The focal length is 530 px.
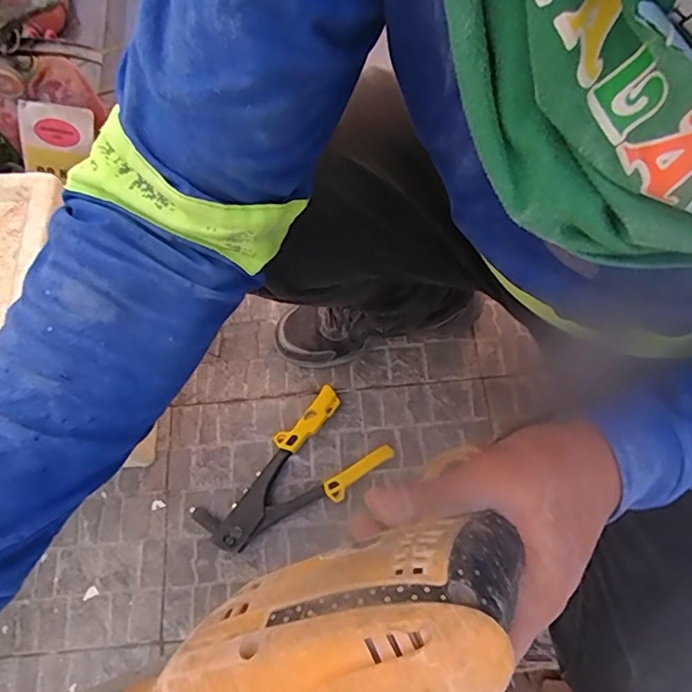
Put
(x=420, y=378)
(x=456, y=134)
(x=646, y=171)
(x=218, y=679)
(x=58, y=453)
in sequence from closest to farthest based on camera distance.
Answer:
(x=646, y=171) < (x=218, y=679) < (x=58, y=453) < (x=456, y=134) < (x=420, y=378)

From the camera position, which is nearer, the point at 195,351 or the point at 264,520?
the point at 195,351

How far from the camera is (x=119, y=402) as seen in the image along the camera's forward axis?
23.9cm

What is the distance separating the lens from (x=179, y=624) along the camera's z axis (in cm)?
65.9

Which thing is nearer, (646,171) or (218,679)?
(646,171)

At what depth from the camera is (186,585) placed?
0.675 meters

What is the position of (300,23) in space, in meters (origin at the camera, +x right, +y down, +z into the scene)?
(-0.017, -0.118, 0.193)

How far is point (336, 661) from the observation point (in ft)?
0.584

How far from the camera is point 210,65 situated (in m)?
0.203

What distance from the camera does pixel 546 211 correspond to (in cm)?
18.6

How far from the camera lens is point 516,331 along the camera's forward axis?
0.778 meters

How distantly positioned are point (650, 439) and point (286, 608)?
180 mm

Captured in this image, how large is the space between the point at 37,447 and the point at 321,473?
20.91 inches

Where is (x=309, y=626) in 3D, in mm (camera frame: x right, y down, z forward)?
(-13, 100, 186)

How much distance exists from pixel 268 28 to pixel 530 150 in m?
0.105

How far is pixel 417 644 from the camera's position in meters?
0.175

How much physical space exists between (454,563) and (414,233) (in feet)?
0.900

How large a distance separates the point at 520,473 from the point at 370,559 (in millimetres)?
78

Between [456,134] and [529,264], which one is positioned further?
[529,264]

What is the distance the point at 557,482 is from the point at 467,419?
51.7cm

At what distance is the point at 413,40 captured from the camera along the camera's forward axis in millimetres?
223

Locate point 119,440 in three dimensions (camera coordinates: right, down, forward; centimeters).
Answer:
(-10.6, 4.4, 24.6)

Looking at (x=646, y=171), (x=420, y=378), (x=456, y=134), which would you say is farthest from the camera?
(x=420, y=378)
